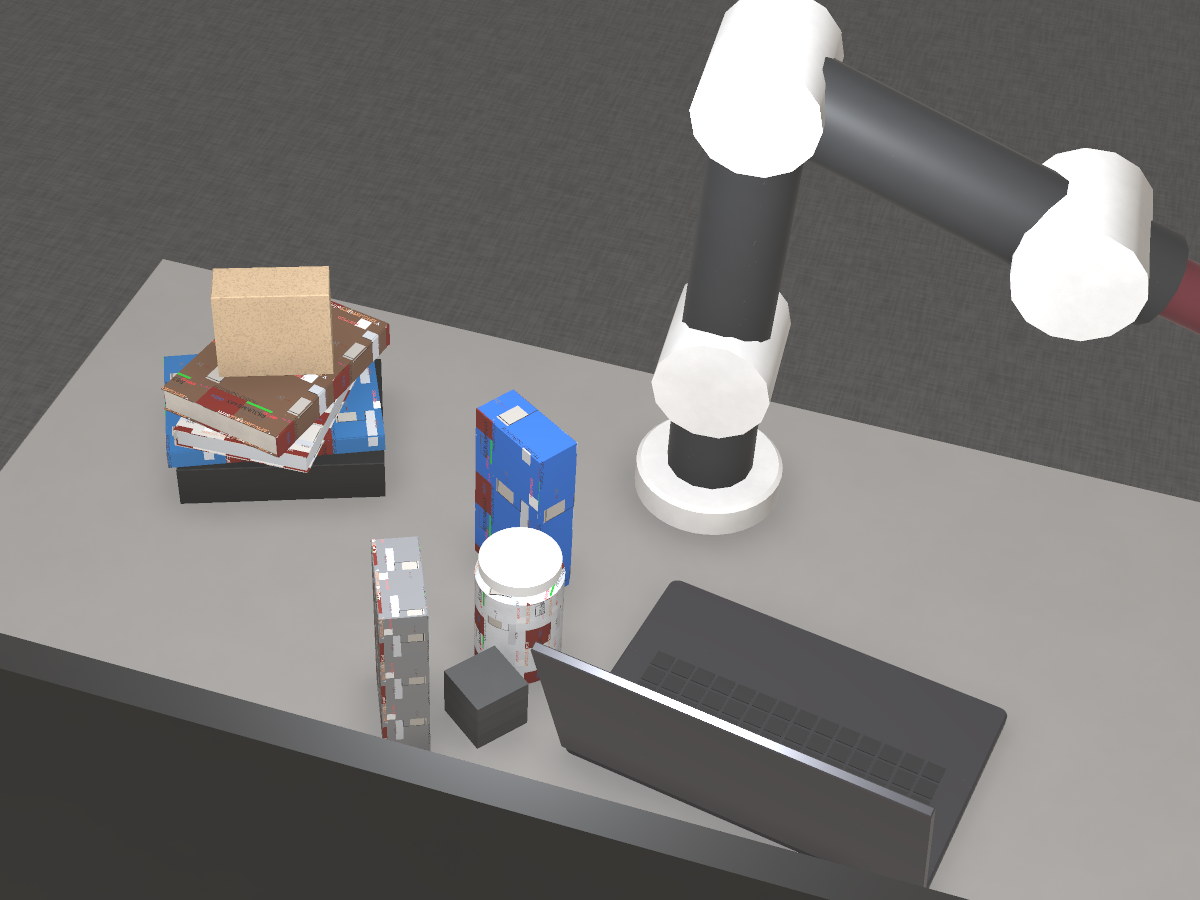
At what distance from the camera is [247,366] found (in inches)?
72.07

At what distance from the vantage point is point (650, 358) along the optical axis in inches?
127.89

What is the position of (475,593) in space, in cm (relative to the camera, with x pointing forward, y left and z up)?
(168.4, 10.3, -11.9)

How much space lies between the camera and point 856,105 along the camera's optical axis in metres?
1.565

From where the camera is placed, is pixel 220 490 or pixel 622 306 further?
pixel 622 306

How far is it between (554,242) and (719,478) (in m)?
1.657

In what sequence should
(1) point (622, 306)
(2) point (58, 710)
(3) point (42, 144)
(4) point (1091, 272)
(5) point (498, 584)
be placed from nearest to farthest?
(2) point (58, 710), (4) point (1091, 272), (5) point (498, 584), (1) point (622, 306), (3) point (42, 144)

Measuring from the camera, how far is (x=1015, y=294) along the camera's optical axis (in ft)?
5.147

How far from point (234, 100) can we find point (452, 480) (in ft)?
6.591

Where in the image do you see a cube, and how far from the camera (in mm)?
(485,696), 1653 mm

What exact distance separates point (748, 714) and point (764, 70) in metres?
0.535

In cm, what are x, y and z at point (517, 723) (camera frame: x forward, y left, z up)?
(169.1, 6.9, -22.8)

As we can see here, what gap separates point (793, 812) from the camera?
153.9cm

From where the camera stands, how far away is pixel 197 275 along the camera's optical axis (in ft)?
6.927

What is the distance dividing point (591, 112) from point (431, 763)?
114.93 inches

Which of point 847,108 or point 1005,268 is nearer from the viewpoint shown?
point 847,108

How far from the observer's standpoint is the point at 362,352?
73.79 inches

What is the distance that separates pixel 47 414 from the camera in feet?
6.385
